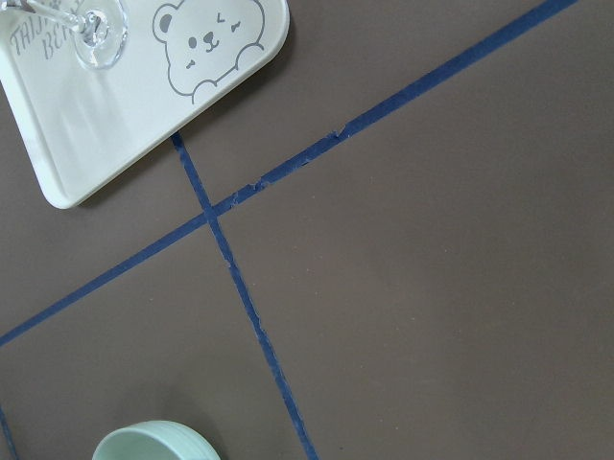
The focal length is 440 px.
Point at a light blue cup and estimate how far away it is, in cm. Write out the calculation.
Position in the image: (165, 443)
Endpoints: (102, 440), (205, 440)
Span in the image = 205 − 102 = 103 px
Real span ≈ 8.8 cm
Depth = focal length × real span / span in the image = 440 × 8.8 / 103 = 37.6 cm
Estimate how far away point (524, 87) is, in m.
0.268
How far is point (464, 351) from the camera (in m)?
0.297
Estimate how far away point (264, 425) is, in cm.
37.1
